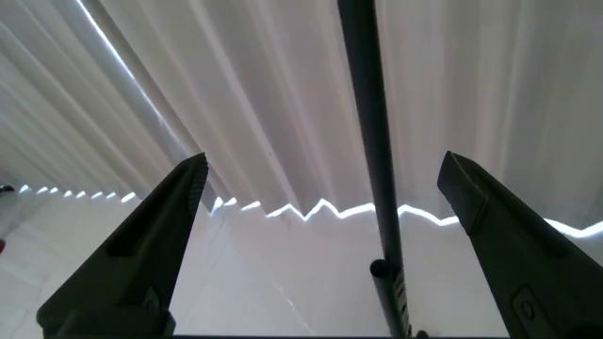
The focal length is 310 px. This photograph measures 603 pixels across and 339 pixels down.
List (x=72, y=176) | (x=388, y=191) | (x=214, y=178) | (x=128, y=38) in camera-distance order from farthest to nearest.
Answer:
(x=72, y=176), (x=214, y=178), (x=128, y=38), (x=388, y=191)

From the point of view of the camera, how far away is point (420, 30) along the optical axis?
744mm

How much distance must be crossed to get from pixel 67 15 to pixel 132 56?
25.1cm

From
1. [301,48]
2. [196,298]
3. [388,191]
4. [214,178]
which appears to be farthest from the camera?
[214,178]

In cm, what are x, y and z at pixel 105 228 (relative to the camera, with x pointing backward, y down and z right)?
(-176.4, 32.4, -113.4)

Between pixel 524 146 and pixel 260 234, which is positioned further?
pixel 260 234

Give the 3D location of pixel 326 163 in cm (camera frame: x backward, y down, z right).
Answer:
(-118.6, -3.6, 10.4)

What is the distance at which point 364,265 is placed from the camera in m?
1.16

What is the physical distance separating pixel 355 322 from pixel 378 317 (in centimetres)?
7.7

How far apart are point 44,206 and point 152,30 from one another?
1915mm

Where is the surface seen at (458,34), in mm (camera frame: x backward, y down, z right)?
(-727, -334, 382)

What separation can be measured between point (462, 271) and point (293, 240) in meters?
0.66

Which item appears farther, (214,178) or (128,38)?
(214,178)

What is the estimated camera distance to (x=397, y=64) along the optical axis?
82.4 centimetres

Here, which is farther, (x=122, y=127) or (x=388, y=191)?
(x=122, y=127)

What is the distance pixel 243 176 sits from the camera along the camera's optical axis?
4.417 feet

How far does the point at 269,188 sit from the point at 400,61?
800mm

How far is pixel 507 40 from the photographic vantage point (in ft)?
2.31

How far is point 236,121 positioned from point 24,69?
1.01 m

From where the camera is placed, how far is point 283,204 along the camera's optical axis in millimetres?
1447

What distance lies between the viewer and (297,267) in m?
1.24

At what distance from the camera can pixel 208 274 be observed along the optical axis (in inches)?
52.64

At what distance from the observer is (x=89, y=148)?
1639 mm
